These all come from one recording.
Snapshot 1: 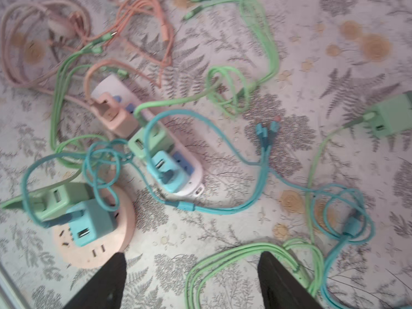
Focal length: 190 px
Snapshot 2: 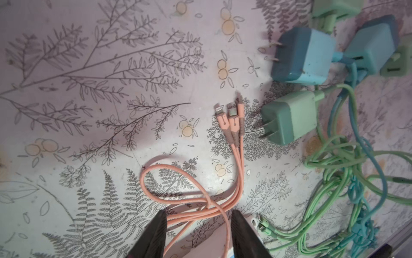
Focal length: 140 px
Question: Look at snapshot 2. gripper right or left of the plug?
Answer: Left

